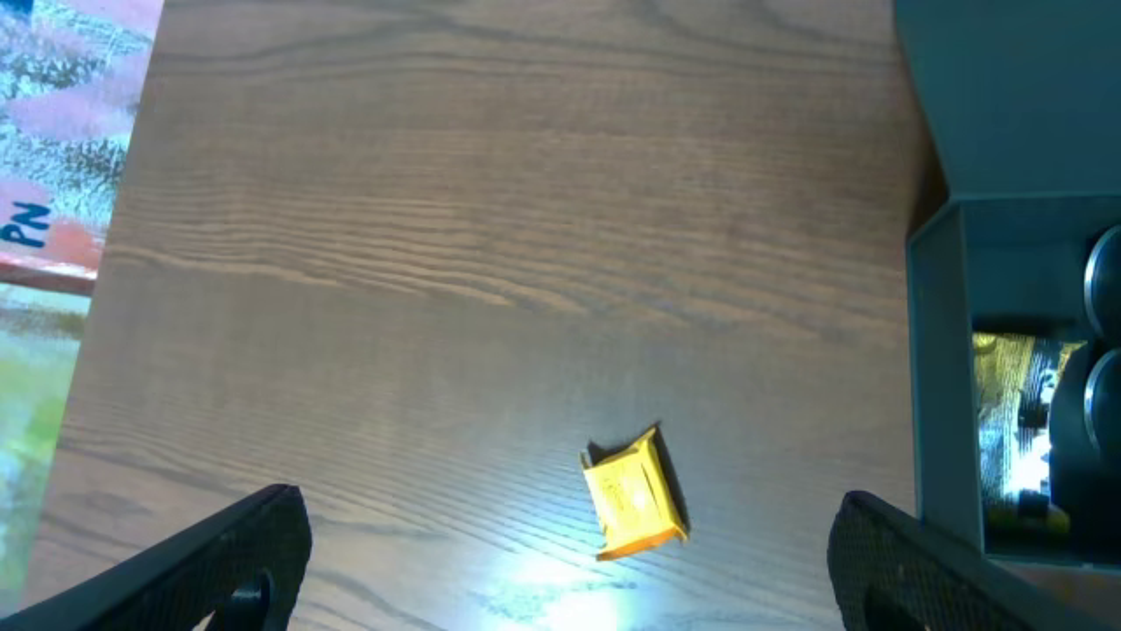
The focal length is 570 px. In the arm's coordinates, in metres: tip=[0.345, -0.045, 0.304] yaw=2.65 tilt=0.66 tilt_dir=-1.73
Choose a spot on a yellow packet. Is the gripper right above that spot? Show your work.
Yellow packet: at (636, 510)
Where the gripper would land: (673, 438)
Offset right in the picture ≈ -0.022 m
Offset up in the picture ≈ -0.046 m
Picture right, in the arm's axes = (cos(yaw), sin(yaw)) = (cos(2.65), sin(2.65)) = (-0.882, 0.472)
Picture up, in the arm's axes = (-sin(yaw), cos(yaw)) = (-0.472, -0.882)
Move = offset right × picture right + offset up × picture up = -0.022 × (-0.882, 0.472) + (-0.046) × (-0.472, -0.882) = (0.041, 0.030) m
Goal = tip + move = (0.345, -0.045) + (0.041, 0.030) = (0.386, -0.015) m
Length of the move = √(0.041² + 0.030²) = 0.051 m
Lined up (within 0.02 m)? 0.051 ≥ 0.02, so no
